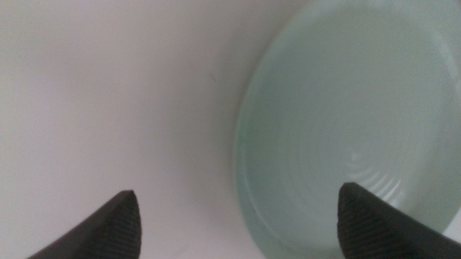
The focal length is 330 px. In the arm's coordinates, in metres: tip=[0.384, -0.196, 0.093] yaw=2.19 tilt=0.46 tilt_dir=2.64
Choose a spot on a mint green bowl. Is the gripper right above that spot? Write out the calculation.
Mint green bowl: at (346, 137)
Going straight down, the gripper lands at: (189, 168)
Offset right in the picture ≈ 0.098 m
Offset up in the picture ≈ 0.010 m
Picture right, in the arm's axes = (cos(yaw), sin(yaw)) = (cos(2.19), sin(2.19)) = (-0.580, 0.814)
Picture up, in the arm's axes = (-sin(yaw), cos(yaw)) = (-0.814, -0.580)
Move = offset right × picture right + offset up × picture up = 0.098 × (-0.580, 0.814) + 0.010 × (-0.814, -0.580) = (-0.065, 0.074) m
New position = tip + move = (0.384, -0.196) + (-0.065, 0.074) = (0.319, -0.122) m
Length of the move = √((-0.065)² + 0.074²) = 0.098 m
Lined up (within 0.02 m)? 0.098 ≥ 0.02, so no
